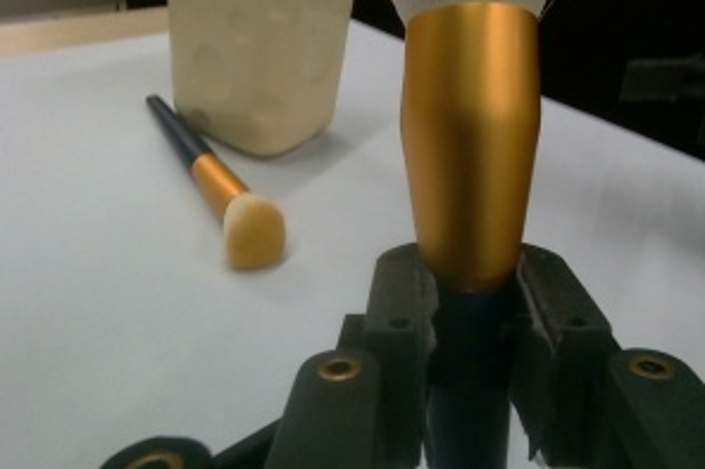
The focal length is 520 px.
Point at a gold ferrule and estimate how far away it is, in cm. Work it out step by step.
Position in the image: (470, 79)
Endpoints: (470, 3), (470, 289)
Size in pixels = 289 − 3 = 286 px
Actual size ≈ 4.1 cm
Depth = focal length × actual size / size in pixels = 520 × 4.1 / 286 = 7.5 cm
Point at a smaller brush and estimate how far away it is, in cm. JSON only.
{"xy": [251, 213], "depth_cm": 23.3}
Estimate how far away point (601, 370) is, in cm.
7.2
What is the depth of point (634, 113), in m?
0.72
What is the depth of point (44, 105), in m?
0.30
